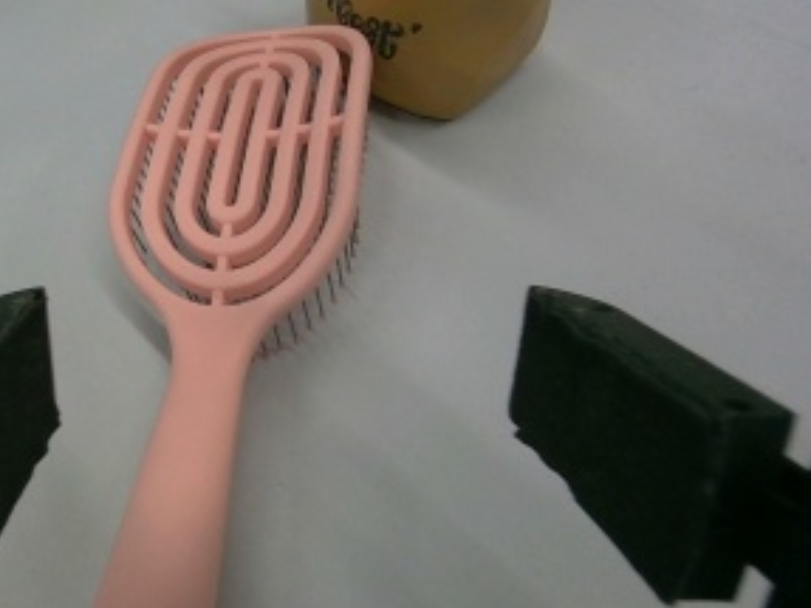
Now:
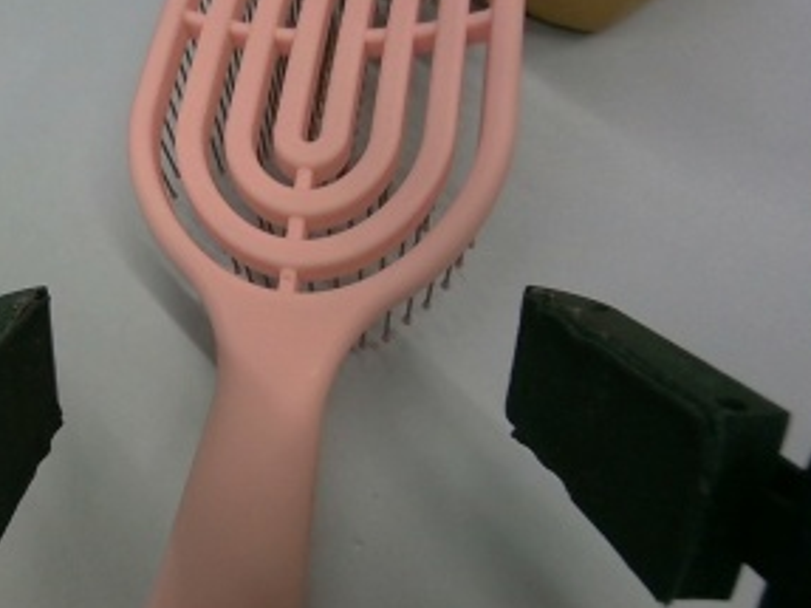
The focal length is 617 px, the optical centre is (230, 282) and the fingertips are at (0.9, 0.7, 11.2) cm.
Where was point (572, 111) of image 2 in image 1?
[434, 176]
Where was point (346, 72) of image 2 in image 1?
[254, 159]
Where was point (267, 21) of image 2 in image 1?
[202, 128]
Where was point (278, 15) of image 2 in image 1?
[209, 124]
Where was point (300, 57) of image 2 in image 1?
[224, 151]
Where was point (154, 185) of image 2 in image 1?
[126, 242]
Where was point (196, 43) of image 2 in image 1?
[154, 144]
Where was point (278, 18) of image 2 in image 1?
[210, 126]
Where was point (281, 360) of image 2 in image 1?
[211, 355]
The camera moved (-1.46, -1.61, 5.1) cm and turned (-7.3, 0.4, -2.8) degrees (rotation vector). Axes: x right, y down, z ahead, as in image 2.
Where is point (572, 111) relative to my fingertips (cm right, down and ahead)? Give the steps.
Same point in image 1: (434, 176)
Lens distortion: small
Without the rotation = (434, 176) rotated by (7.3, -0.4, 2.8) degrees = (442, 104)
Shift in x = 442 − 572 = -130 px
Pixels from centre = 442 − 230 = 212 px
Depth = (focal length × move right − pixels from centre × move ahead) ÷ shift = (617 × (-1.46) − 212 × 5.1) ÷ (-130) = (-900.82 − 1081.2) ÷ (-130) = -1982.02 ÷ (-130) = 15.2 cm
Right of the camera = (x − centre x) × depth ÷ focal length = (572 − 230) × 15.2 ÷ 617 = 8.4 cm
Down from the camera = (y − centre y) × depth ÷ focal length = (111 − 282) × 15.2 ÷ 617 = -4.2 cm
Offset = (right, down, depth) − fingertips = (8.4, -4.2, 15.2) − (0.9, 0.7, 11.2) = (7.5, -4.9, 4.0) cm
If I closed now, would that point be between the fingertips? no
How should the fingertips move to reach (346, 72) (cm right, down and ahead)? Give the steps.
Same point in image 1: (254, 159)
Lens distortion: small
Without the rotation = (254, 159) rotated by (7.3, -0.4, 2.8) degrees = (259, 76)
Shift in x = 259 − 346 = -87 px
Pixels from centre = 259 − 230 = 29 px
Depth = (focal length × move right − pixels from centre × move ahead) ÷ shift = (617 × (-1.46) − 29 × 5.1) ÷ (-87) = (-900.82 − 147.9) ÷ (-87) = -1048.72 ÷ (-87) = 12.1 cm
Right of the camera = (x − centre x) × depth ÷ focal length = (346 − 230) × 12.1 ÷ 617 = 2.3 cm
Down from the camera = (y − centre y) × depth ÷ focal length = (72 − 282) × 12.1 ÷ 617 = -4.1 cm
Offset = (right, down, depth) − fingertips = (2.3, -4.1, 12.1) − (0.9, 0.7, 11.2) = (1.4, -4.8, 0.9) cm
If I closed now, would that point be between the fingertips? no
